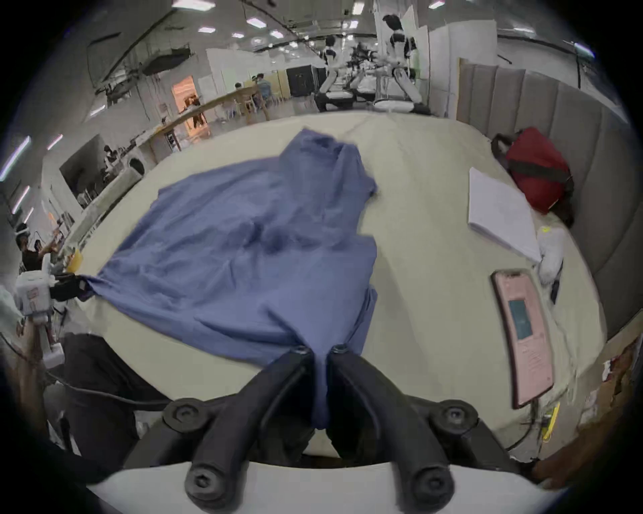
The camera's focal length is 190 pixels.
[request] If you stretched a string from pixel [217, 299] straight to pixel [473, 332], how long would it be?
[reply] Around 29.0 centimeters
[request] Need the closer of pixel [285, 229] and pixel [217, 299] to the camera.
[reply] Pixel [217, 299]
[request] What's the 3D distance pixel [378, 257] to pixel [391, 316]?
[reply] Around 7.4 centimeters
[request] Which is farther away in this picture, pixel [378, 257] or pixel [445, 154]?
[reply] Pixel [445, 154]
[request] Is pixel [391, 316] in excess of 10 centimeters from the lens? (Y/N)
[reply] Y
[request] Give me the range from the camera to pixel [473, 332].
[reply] Around 14.8 centimeters
